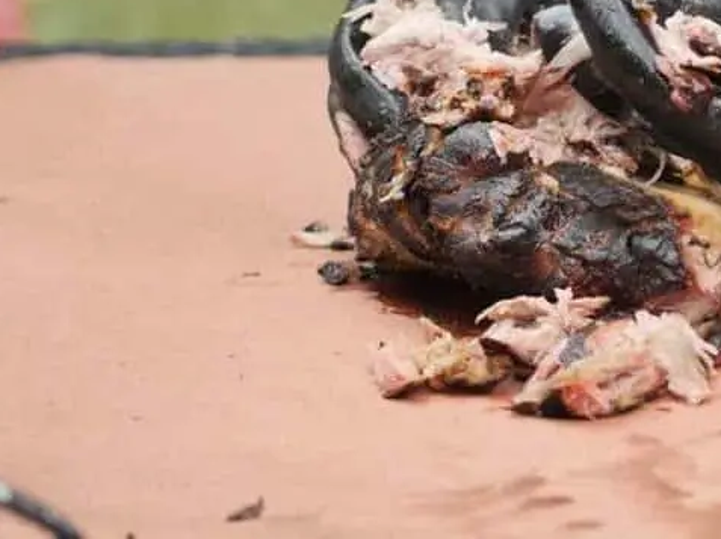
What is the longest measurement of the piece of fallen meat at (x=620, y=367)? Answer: 9 centimetres
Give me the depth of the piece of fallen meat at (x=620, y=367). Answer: 144 centimetres
